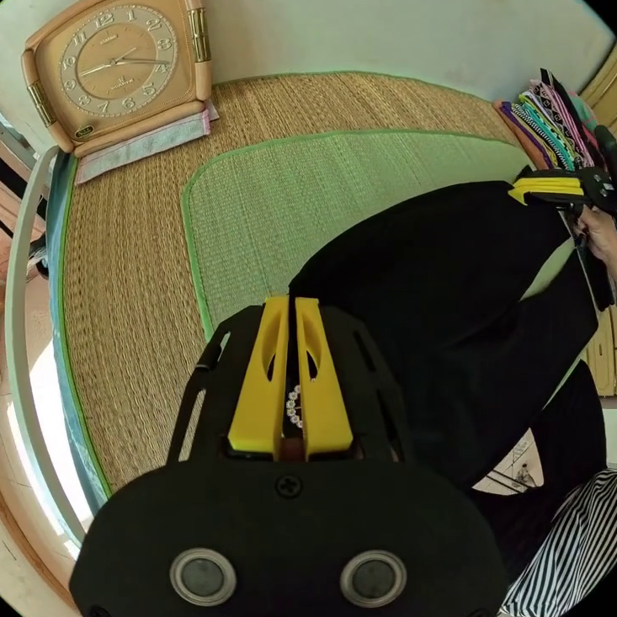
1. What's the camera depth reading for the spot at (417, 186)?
44.7 centimeters
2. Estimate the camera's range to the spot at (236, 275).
36.3 centimeters
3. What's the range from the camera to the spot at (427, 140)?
48.7 centimeters
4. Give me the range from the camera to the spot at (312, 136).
43.3 centimeters
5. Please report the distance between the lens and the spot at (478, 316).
39.1 centimeters
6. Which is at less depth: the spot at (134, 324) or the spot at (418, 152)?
the spot at (134, 324)
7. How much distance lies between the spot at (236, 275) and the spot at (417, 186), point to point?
42.2 centimeters
